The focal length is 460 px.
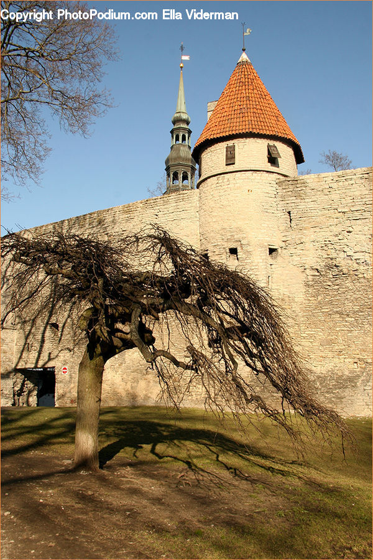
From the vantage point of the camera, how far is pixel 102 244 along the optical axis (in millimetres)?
6438

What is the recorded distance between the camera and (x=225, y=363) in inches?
233

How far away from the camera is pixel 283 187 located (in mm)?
13227

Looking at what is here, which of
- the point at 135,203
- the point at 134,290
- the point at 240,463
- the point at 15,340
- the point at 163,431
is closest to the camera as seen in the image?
the point at 134,290

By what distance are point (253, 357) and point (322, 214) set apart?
294 inches

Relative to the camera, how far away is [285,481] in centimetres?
685

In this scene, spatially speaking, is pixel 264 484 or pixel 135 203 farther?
pixel 135 203

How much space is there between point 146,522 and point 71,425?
17.7 ft

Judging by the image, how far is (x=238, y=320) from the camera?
620cm

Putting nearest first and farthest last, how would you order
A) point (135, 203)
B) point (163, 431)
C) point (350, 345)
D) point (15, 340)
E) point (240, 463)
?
1. point (240, 463)
2. point (163, 431)
3. point (350, 345)
4. point (135, 203)
5. point (15, 340)

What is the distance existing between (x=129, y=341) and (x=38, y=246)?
1.78 meters

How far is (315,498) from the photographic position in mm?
6172

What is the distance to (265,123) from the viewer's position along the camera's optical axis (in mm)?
13516

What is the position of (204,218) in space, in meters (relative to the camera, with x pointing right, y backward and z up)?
(0.55, -13.85, 1.85)

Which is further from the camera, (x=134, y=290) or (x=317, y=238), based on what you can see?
(x=317, y=238)

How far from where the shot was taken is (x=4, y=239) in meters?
6.45

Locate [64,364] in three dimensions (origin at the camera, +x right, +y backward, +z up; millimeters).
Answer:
(-4480, -17109, -3105)

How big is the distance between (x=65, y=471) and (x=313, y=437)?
5.43m

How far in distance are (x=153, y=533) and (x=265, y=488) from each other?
2.37 m

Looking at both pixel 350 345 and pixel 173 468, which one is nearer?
pixel 173 468

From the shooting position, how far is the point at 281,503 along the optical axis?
19.1 feet

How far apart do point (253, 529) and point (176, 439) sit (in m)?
3.90

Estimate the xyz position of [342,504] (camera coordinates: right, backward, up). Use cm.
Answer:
(202, -602, -292)
